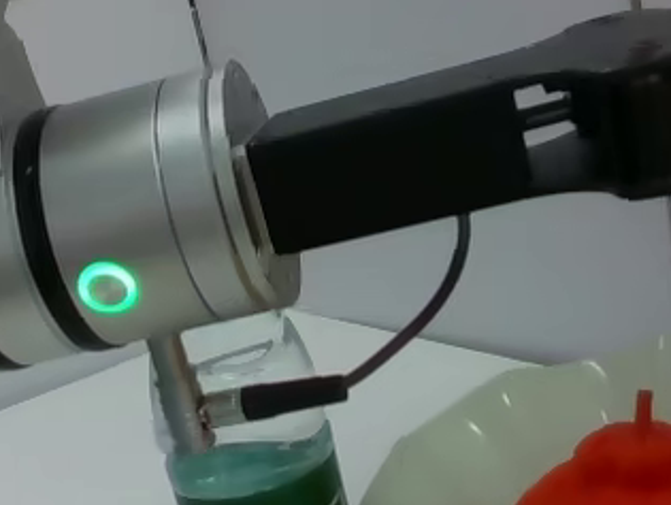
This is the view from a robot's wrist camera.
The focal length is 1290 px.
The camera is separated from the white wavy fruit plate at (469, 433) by 20.5 inches.
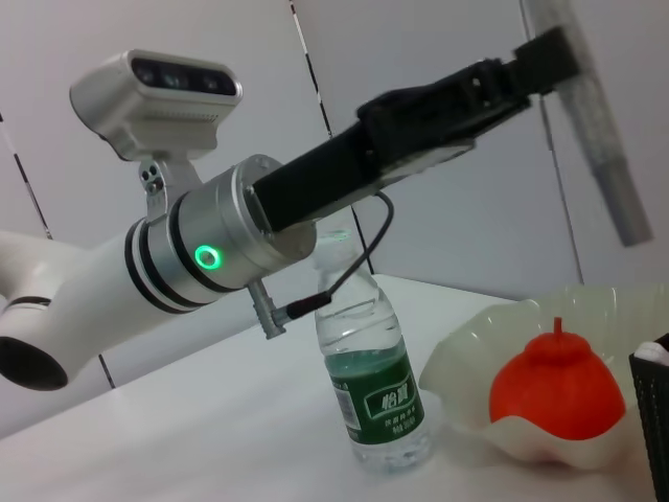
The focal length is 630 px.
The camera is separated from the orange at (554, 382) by 16.1 inches.
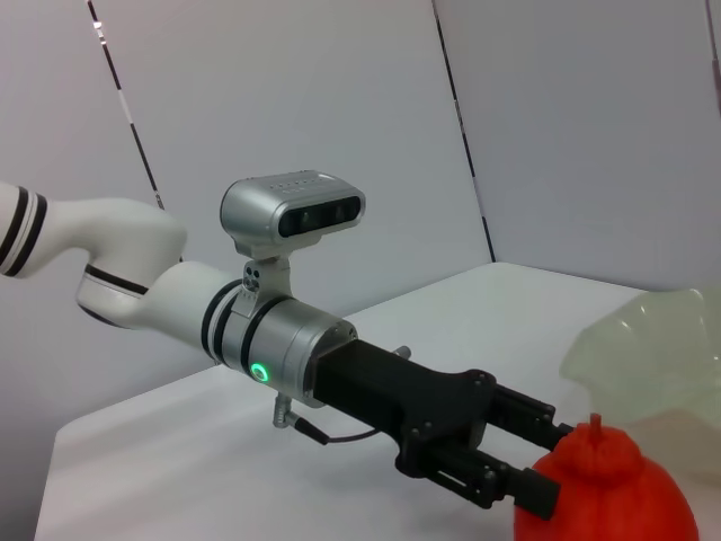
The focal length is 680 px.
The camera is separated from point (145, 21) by 30.9 inches.
